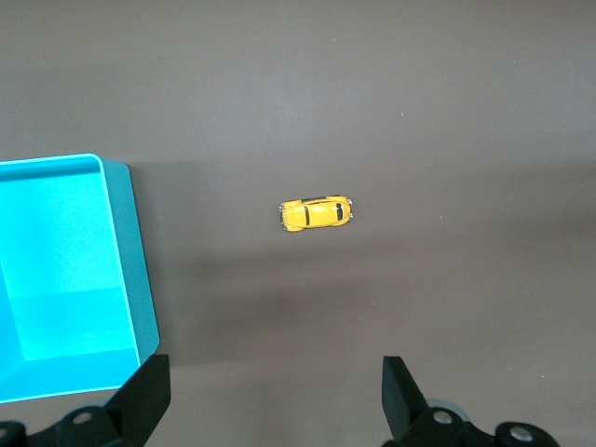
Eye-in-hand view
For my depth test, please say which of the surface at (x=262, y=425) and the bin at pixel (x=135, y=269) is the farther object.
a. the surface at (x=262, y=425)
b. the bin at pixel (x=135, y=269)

a

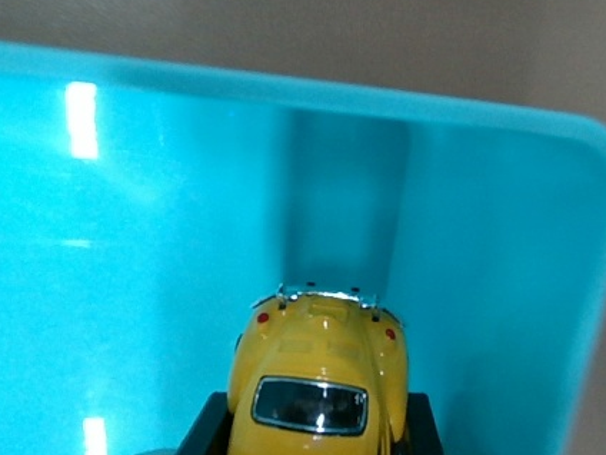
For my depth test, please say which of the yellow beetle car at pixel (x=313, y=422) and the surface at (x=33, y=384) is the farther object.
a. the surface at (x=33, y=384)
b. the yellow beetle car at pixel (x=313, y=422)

a

